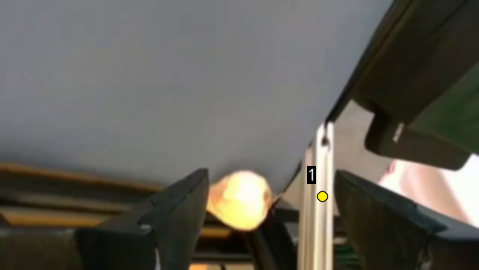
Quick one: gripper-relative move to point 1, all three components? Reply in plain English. The fingertips need to go 5.6 cm right, 5.7 cm down and 7.5 cm forward.
